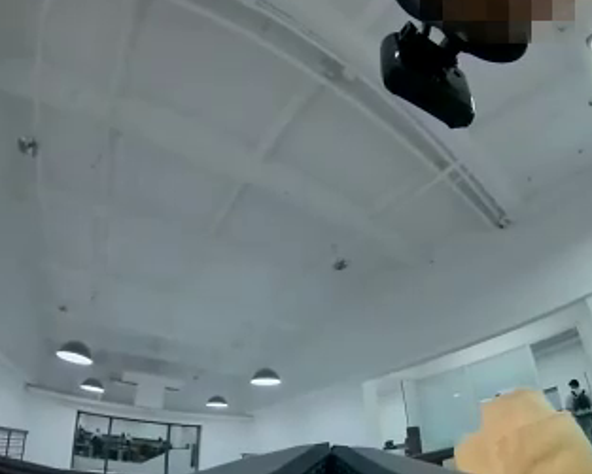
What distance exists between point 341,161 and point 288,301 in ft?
8.576

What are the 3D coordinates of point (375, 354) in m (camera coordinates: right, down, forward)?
(1.182, 1.740, 3.899)

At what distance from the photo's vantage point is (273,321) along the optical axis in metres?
5.085

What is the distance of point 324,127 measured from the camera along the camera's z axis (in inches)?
100.64

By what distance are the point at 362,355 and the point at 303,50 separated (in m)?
3.975

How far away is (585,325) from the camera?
2.912 metres

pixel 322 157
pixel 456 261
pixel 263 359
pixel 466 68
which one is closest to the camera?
pixel 466 68

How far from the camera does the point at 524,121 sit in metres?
2.155

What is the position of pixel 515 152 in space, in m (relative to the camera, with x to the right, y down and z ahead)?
(2.131, -0.964, 2.408)

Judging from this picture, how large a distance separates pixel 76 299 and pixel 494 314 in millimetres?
6295

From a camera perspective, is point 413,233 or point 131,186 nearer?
point 131,186

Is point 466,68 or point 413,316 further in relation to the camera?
point 413,316

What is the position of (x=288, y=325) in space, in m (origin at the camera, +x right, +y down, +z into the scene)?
(-0.165, 1.660, 5.196)

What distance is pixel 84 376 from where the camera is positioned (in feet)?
17.480

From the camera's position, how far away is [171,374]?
19.472 ft

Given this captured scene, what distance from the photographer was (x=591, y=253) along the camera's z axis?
207.6 centimetres

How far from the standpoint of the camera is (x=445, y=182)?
289.5cm

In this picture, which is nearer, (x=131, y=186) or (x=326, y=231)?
(x=131, y=186)

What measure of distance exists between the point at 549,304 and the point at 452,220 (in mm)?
1533

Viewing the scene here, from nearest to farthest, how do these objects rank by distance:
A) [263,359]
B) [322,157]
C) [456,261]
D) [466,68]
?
[466,68]
[322,157]
[456,261]
[263,359]

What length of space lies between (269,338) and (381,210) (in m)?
3.614

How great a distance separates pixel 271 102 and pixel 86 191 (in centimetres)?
226.5

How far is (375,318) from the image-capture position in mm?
4149
